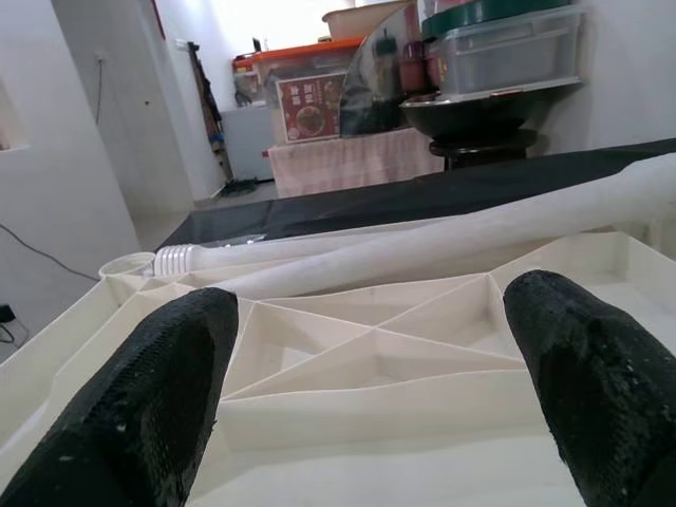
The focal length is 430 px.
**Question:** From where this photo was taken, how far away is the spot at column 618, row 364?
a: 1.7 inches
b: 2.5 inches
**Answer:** b

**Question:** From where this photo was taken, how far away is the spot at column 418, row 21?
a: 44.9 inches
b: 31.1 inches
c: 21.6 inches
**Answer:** a

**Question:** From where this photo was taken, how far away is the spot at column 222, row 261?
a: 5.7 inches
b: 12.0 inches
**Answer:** b

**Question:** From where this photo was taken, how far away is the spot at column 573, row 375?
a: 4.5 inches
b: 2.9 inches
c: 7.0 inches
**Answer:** b

